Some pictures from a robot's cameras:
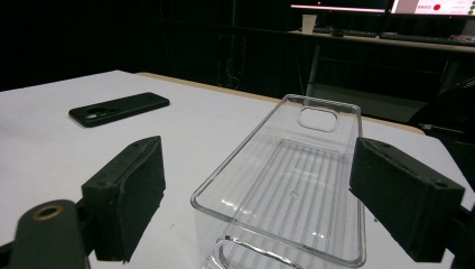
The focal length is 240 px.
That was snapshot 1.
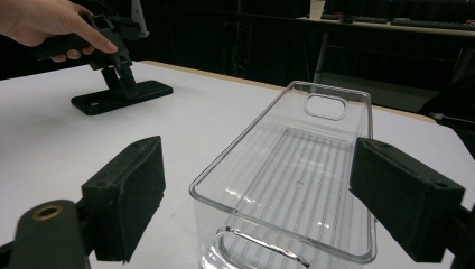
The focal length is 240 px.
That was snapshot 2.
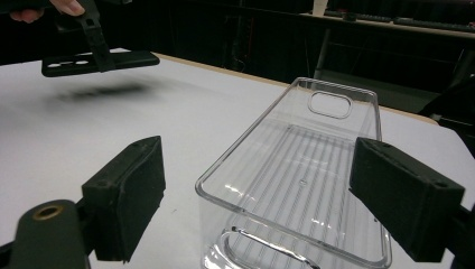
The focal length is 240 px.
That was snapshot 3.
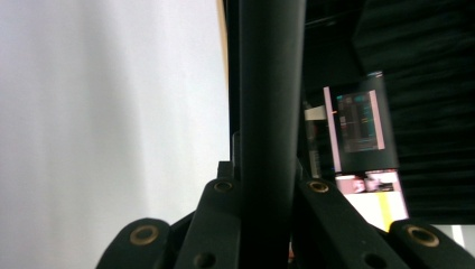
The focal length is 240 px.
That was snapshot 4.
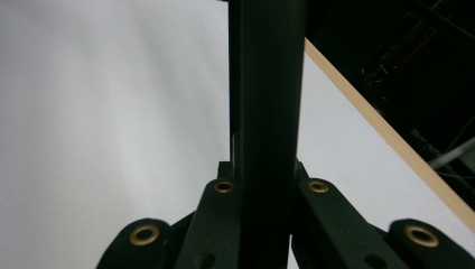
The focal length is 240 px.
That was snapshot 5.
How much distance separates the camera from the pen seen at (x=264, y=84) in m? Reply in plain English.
It's roughly 0.054 meters from the lens.
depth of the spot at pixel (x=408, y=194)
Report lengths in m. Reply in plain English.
0.306 meters from the camera.
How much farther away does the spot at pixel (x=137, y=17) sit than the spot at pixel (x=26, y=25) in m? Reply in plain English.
I'd say 0.087 meters.
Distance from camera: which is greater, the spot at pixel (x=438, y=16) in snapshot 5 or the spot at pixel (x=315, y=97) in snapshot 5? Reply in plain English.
I'd go with the spot at pixel (x=438, y=16) in snapshot 5.
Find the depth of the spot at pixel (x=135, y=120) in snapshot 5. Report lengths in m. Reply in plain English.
Estimated at 0.234 meters.
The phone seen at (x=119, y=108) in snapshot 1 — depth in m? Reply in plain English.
0.437 meters, roughly.
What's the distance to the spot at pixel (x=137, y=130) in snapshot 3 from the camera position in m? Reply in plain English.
It's 0.318 meters away.
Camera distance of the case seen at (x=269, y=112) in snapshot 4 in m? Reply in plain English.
I'd estimate 0.055 meters.
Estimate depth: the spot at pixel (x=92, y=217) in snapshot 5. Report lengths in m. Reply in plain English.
Approximately 0.168 meters.
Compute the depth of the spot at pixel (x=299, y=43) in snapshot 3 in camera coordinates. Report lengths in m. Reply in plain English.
Roughly 1.814 meters.
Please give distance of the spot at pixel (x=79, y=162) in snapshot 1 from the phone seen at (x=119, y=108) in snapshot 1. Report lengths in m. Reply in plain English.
0.161 meters or so.
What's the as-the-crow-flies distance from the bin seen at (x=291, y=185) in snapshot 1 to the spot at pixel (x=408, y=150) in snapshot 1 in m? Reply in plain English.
Around 0.226 meters.
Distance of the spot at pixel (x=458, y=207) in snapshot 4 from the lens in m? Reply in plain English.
Estimated at 1.928 meters.
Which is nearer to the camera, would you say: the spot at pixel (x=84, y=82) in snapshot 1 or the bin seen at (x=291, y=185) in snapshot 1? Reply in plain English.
The nearer one is the bin seen at (x=291, y=185) in snapshot 1.
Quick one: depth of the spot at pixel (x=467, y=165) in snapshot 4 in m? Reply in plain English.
About 1.873 meters.
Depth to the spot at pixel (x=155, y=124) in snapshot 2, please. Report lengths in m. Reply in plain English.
Its depth is about 0.362 meters.
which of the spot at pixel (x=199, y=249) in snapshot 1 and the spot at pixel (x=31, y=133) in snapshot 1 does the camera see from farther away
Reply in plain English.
The spot at pixel (x=31, y=133) in snapshot 1.
